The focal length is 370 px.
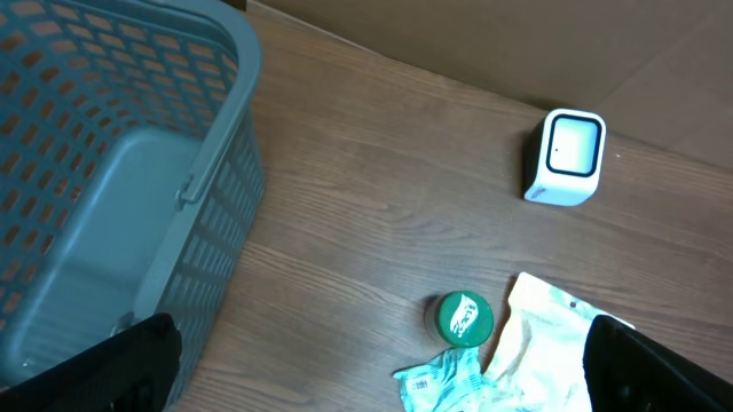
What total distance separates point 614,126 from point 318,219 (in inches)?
20.04

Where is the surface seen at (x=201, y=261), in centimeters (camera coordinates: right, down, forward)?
(-15.9, 5.2, 35.2)

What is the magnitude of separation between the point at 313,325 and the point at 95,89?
405 millimetres

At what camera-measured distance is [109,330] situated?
472 mm

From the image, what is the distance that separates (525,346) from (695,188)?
0.406 m

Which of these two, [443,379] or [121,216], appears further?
[121,216]

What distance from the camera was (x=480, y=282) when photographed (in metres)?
0.534

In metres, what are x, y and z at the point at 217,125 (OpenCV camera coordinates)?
(-0.115, -0.062, 0.283)

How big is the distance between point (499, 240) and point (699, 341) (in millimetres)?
310

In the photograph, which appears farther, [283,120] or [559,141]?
[283,120]

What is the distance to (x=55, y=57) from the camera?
0.403 metres

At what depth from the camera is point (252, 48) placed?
299 mm

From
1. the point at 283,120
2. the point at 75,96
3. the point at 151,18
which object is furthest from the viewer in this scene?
the point at 283,120

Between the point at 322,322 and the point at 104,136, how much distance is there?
396 mm

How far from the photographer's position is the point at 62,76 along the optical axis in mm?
420

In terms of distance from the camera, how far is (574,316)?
50.1cm

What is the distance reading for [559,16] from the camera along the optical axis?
47.8 cm

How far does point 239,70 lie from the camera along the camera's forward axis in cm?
29.4

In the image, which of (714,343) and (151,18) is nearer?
(151,18)

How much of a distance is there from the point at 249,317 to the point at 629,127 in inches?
25.99

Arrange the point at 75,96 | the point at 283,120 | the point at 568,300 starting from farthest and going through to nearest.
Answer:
the point at 283,120
the point at 568,300
the point at 75,96

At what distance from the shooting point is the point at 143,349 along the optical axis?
8.0 cm

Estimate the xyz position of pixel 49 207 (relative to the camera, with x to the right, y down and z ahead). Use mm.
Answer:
(-396, 1, 458)
